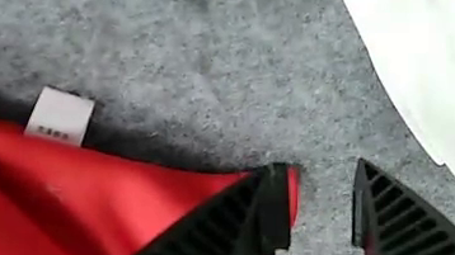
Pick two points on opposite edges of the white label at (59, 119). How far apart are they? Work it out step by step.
Physical size ≈ 1.4 cm
Edges: (53, 139), (67, 93)
Size in pixels = √((67 - 53)² + (139 - 93)²) = 48 px
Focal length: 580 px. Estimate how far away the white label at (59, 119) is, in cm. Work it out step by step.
Depth = focal length × physical size / size in pixels = 580 × 1.4 / 48 = 16.9 cm
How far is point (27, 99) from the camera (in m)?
0.164
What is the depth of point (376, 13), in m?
0.160
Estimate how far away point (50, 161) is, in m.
0.162
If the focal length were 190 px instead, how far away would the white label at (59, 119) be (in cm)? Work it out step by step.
Depth = focal length × physical size / size in pixels = 190 × 1.4 / 48 = 5.5 cm
